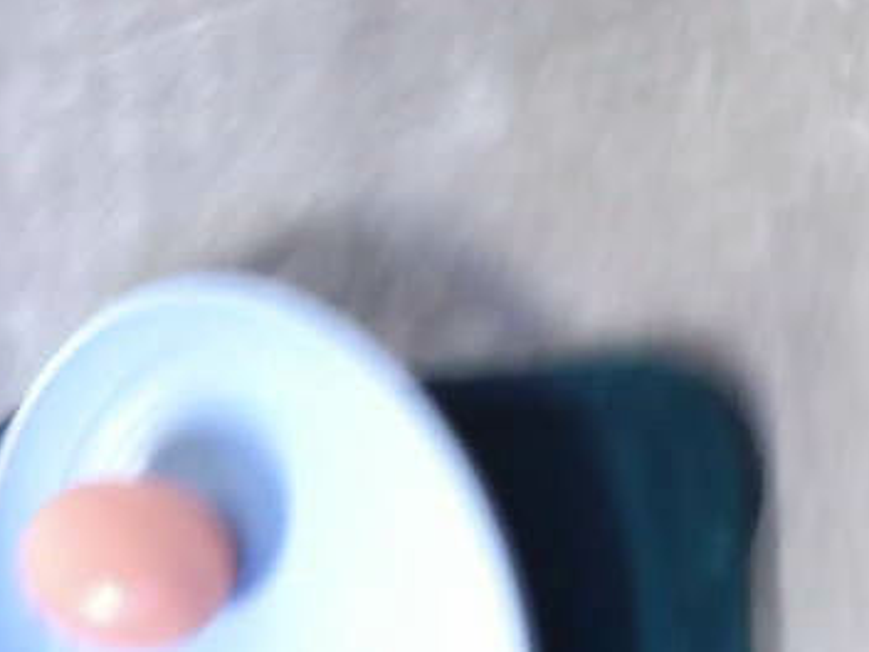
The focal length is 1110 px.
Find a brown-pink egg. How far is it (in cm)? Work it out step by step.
Position in the image: (127, 561)
Edge pixels: (128, 480), (128, 648)
Apparent size = 648 - 480 = 168 px
Actual size ≈ 4.1 cm
Distance from the camera = focal length × actual size / apparent size = 1110 × 4.1 / 168 = 27.1 cm
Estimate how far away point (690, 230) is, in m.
0.223
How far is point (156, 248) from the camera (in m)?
0.320
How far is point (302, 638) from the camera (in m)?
0.279
